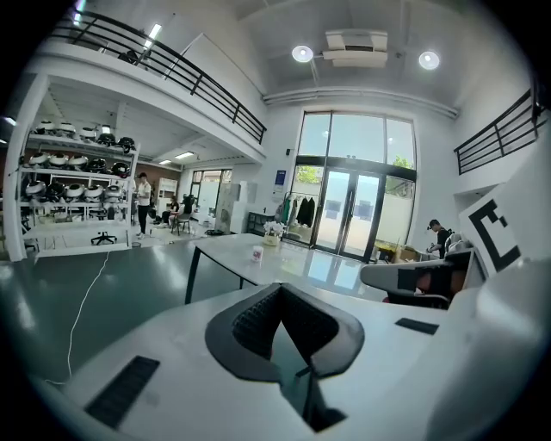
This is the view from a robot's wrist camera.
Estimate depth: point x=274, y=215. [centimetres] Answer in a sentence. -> The distance between the lens and point x=274, y=215 is 372.6 centimetres.
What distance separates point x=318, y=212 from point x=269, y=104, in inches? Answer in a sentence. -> Going straight from point x=318, y=212 to point x=269, y=104 covers 163.7 inches.
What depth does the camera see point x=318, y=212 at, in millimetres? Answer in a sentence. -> The camera is separated from point x=318, y=212 by 3554 millimetres.
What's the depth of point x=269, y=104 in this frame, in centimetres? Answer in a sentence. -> Point x=269, y=104 is at a depth of 373.2 centimetres.
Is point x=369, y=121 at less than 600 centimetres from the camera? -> Yes
